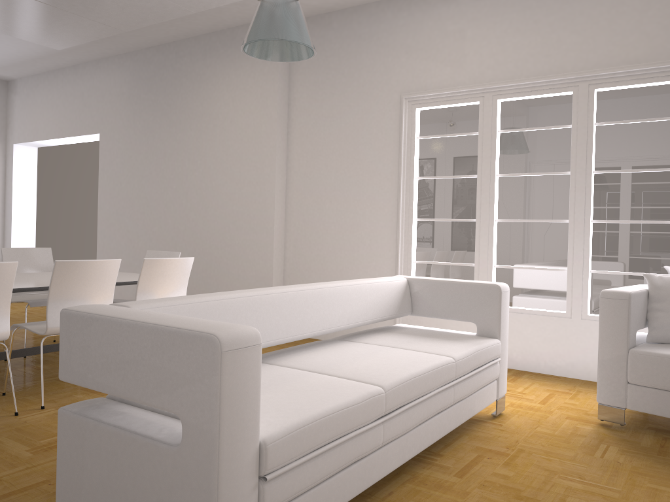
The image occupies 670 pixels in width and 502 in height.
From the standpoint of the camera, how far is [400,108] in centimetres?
568

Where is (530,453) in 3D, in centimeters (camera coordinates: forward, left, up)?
(308, -104, -114)

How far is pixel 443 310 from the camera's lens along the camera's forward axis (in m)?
3.84

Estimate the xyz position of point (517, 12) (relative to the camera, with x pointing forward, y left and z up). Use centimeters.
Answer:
(506, -159, 198)

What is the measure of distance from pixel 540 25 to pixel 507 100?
2.18 feet

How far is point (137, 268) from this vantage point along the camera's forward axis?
765 cm

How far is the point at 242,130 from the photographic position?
6619 millimetres

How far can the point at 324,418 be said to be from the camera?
202 centimetres

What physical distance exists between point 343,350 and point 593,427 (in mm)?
1719

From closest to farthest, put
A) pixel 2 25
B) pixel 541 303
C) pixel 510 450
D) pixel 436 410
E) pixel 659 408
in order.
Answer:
pixel 436 410, pixel 510 450, pixel 659 408, pixel 541 303, pixel 2 25

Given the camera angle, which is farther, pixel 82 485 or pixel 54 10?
pixel 54 10

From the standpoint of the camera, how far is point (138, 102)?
7.66m

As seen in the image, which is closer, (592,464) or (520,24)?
(592,464)

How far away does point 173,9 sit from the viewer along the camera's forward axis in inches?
227

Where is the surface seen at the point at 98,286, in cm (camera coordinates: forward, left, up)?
(388, 158, -32)

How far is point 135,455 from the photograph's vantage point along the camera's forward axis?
181 centimetres

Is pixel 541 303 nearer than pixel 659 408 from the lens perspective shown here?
No

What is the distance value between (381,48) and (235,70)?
1.82 m

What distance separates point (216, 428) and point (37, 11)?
5.82m

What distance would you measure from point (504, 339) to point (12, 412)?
10.1 feet

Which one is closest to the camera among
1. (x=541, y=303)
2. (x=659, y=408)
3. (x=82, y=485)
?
(x=82, y=485)

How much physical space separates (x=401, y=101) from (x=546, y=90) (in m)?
1.37

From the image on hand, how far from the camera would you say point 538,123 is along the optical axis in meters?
5.00
